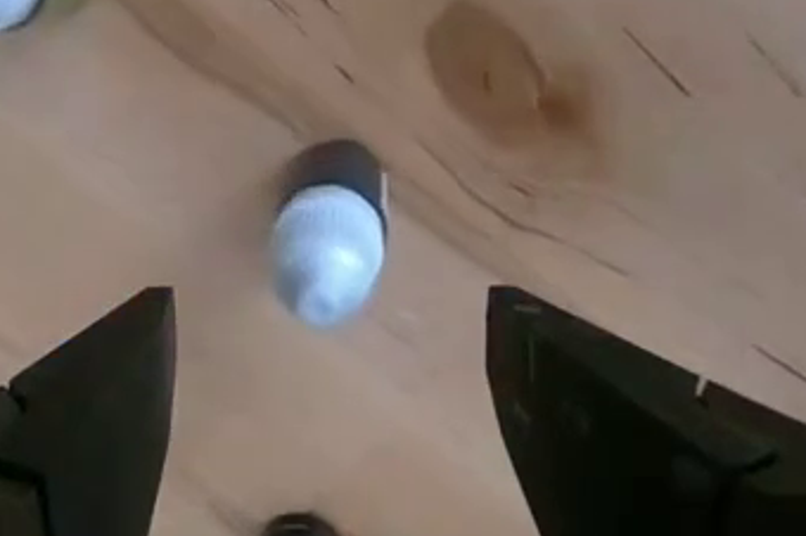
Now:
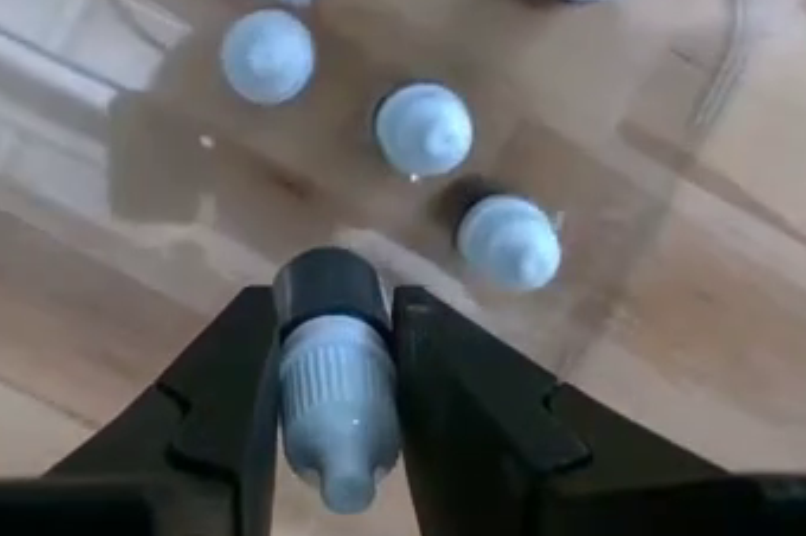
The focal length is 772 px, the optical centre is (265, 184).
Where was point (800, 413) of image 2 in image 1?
out of view
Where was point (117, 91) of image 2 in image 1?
out of view
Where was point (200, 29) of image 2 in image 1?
out of view
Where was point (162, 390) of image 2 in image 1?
on the gripper
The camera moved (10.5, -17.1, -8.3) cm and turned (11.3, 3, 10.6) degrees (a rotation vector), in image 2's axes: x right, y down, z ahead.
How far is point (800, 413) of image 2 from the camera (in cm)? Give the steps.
In image 1: out of view, so can't triangulate
Depth ≈ 19.4 cm
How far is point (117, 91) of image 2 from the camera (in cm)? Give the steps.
In image 1: out of view, so can't triangulate
Depth ≈ 18.7 cm
